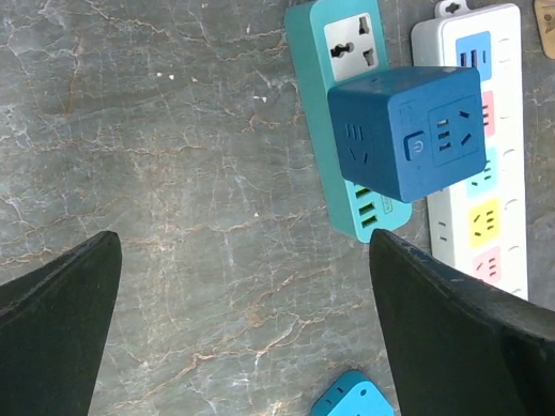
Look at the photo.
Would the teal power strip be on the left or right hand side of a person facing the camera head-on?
Left
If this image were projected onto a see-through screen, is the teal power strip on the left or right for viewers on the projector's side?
Right
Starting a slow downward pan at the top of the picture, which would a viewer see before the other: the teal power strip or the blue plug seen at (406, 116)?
The blue plug
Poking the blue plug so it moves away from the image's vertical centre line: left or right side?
Left
